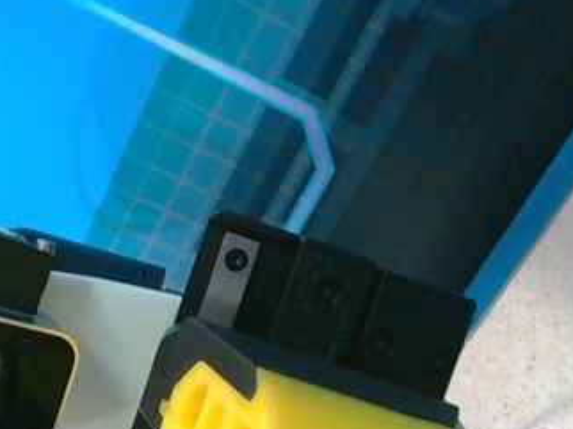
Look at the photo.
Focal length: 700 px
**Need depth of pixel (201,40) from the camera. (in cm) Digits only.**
70

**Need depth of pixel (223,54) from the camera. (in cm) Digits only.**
70

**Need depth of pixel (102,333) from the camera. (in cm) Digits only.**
17

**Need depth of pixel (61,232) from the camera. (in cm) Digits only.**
73

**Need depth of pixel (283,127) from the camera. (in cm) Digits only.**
73

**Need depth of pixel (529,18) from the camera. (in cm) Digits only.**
74

